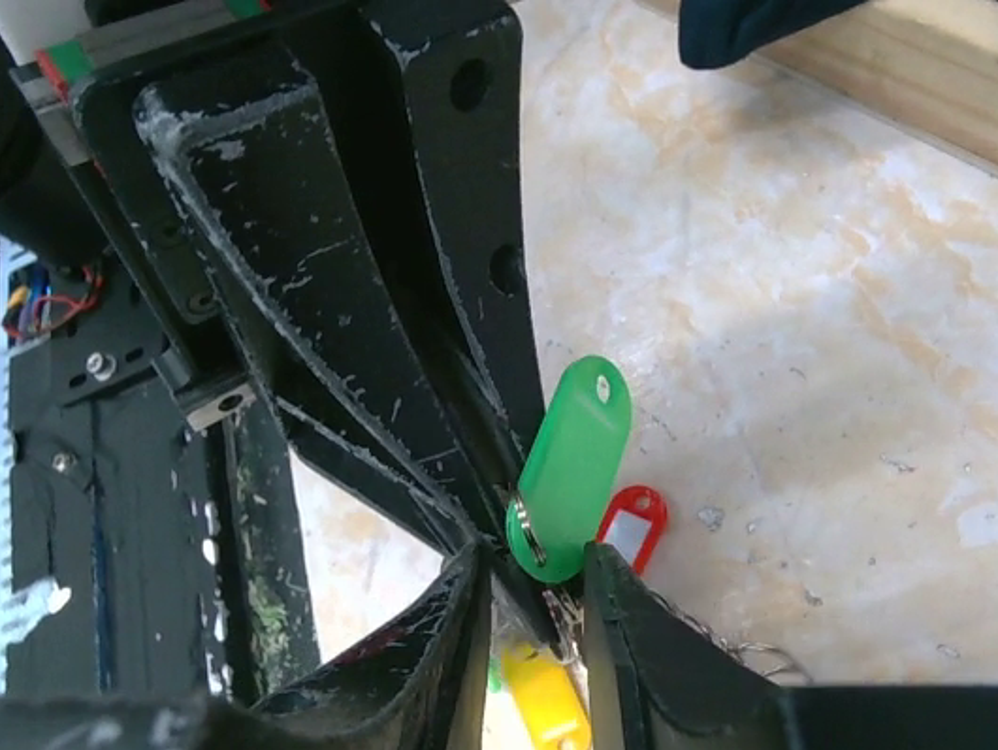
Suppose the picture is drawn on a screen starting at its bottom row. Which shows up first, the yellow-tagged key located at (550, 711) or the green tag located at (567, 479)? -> The yellow-tagged key.
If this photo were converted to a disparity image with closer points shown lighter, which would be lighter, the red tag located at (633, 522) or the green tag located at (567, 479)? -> The green tag.
